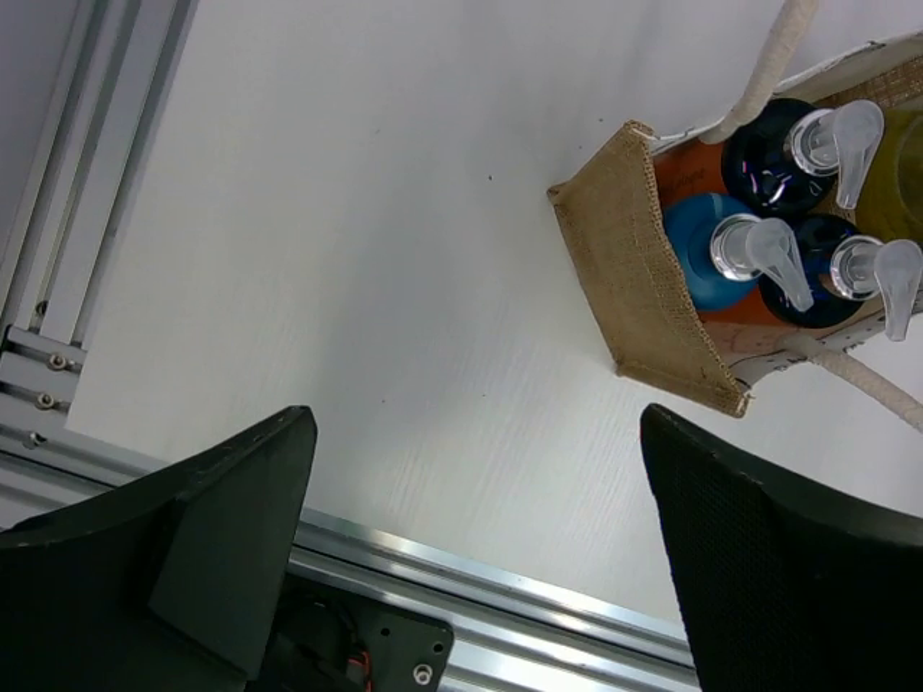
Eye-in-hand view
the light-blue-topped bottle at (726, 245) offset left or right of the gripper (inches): right 4.2
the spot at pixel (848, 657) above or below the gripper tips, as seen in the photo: below
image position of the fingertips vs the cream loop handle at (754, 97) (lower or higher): lower
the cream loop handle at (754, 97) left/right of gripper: right
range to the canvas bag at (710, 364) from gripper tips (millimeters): 152
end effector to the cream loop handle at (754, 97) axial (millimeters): 130
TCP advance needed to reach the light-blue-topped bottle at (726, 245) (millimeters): 103
